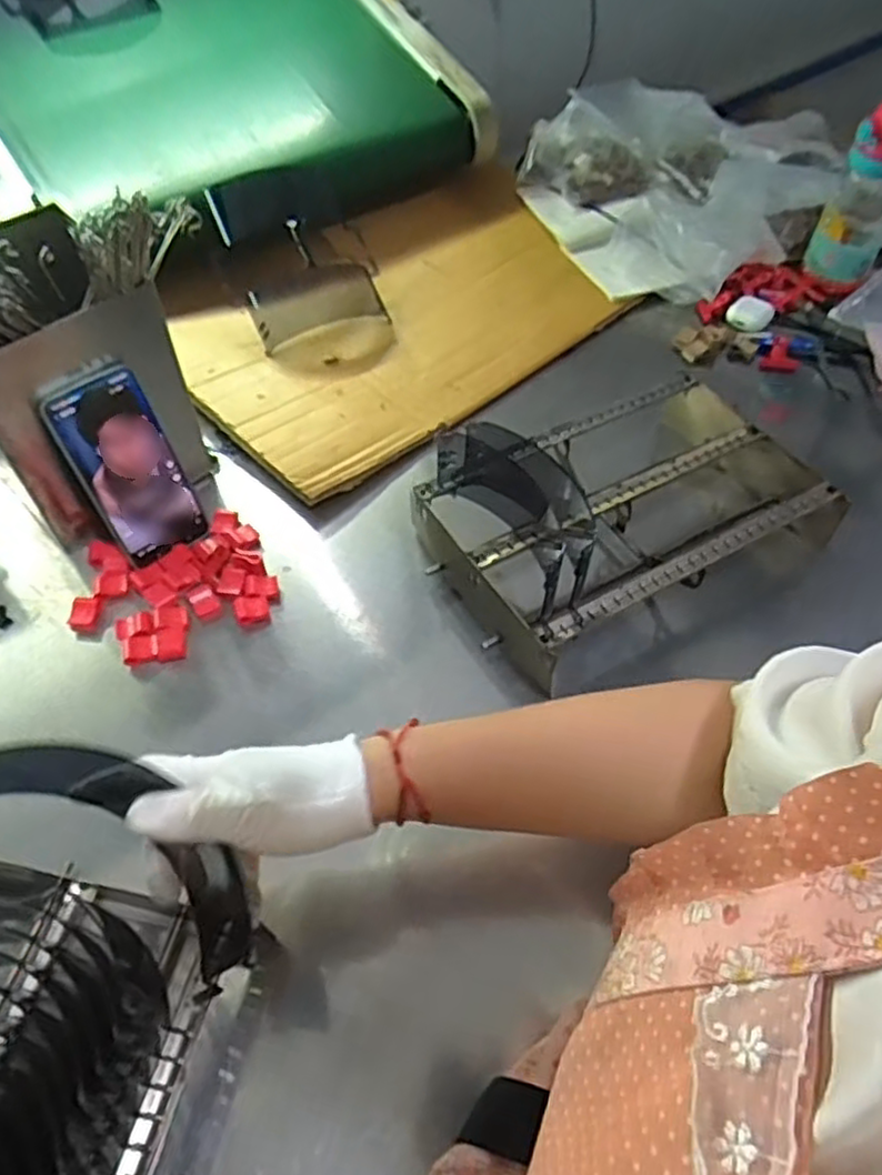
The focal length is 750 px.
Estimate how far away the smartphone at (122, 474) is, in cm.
60.3
